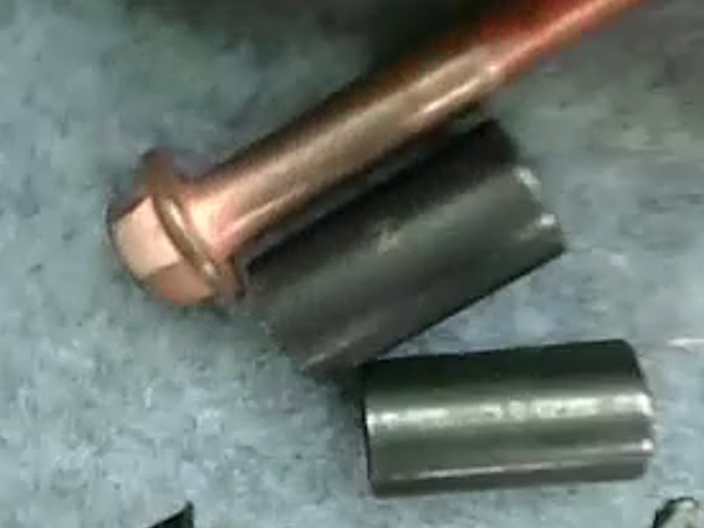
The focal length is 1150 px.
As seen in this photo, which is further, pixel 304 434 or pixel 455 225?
pixel 304 434

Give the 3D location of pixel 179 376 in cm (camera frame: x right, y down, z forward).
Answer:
(-2.3, 1.5, 15.2)

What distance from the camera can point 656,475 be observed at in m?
0.160

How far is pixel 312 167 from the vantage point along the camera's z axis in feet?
0.437

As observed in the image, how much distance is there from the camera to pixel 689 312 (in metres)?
0.152

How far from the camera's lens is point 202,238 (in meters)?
0.130

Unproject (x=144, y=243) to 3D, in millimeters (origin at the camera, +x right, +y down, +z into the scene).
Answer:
(-24, -2, 130)

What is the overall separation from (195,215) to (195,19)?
0.95 inches

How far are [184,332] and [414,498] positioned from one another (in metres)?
0.040

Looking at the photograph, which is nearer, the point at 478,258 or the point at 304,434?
the point at 478,258

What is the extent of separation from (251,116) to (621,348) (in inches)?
2.13

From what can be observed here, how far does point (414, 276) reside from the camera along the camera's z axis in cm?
13.3

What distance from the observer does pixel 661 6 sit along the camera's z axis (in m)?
0.140

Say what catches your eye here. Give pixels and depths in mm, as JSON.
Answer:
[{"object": "bolt", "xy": [424, 95], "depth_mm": 133}, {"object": "loose sleeve", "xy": [503, 417], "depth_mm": 142}]

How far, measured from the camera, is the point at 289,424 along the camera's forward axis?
0.155 metres

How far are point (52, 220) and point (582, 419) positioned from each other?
0.070 m

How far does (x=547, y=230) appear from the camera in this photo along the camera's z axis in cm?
13.2
